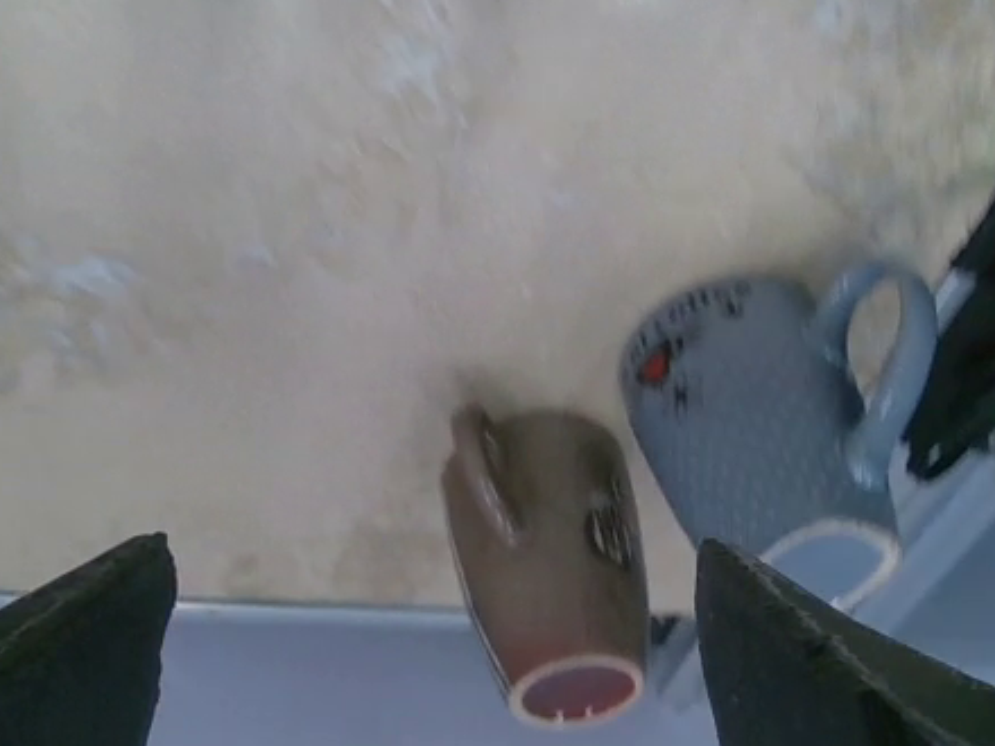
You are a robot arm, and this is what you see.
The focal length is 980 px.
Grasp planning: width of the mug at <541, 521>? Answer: Around 58 mm
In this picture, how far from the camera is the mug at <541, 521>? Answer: Around 299 mm
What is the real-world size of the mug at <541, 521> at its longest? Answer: Around 99 mm
